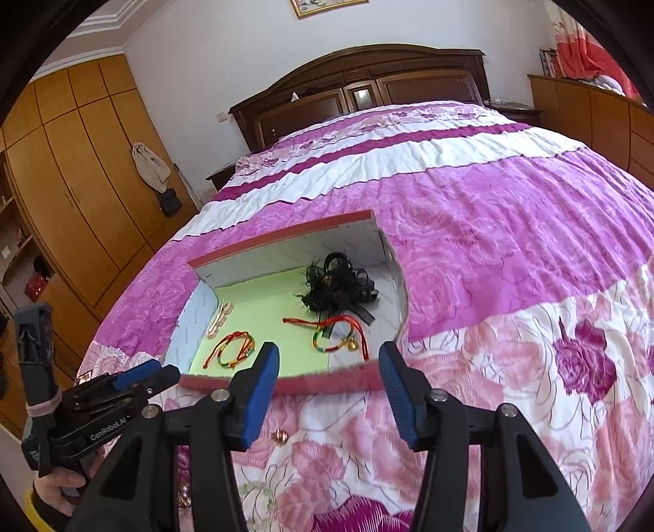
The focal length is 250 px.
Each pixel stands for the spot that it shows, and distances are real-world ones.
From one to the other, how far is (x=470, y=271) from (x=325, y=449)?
22.8cm

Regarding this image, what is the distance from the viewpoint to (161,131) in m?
1.727

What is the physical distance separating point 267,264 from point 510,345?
0.961 feet

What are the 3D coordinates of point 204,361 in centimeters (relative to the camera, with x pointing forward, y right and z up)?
(28.9, -16.0, -10.0)

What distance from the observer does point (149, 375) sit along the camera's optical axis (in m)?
0.162

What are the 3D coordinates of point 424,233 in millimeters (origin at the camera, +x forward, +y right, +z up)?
(319, 131, 70)

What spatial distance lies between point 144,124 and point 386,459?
281.6 centimetres

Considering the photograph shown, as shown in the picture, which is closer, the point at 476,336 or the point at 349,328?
the point at 476,336

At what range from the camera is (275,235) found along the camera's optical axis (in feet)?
0.934

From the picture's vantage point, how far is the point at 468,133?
664mm

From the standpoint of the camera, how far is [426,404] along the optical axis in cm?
7.1

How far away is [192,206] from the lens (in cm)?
222.7

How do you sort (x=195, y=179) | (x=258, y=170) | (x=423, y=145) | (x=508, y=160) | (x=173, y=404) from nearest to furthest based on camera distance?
(x=173, y=404) < (x=508, y=160) < (x=423, y=145) < (x=258, y=170) < (x=195, y=179)

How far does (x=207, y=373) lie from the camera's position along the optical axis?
0.893 ft

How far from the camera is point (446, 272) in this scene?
0.253m

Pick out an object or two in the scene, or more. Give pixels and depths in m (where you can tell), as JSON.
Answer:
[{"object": "small bell", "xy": [352, 346], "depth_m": 0.237}, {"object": "pale green bead bracelet", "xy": [257, 491]}, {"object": "rainbow braided bracelet", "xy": [235, 351]}, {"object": "red-rimmed box", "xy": [285, 385], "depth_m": 0.197}, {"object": "pale hair clip", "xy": [218, 321], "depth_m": 0.328}, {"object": "wardrobe", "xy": [82, 184]}]

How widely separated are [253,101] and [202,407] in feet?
7.117

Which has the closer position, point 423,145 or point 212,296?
point 212,296
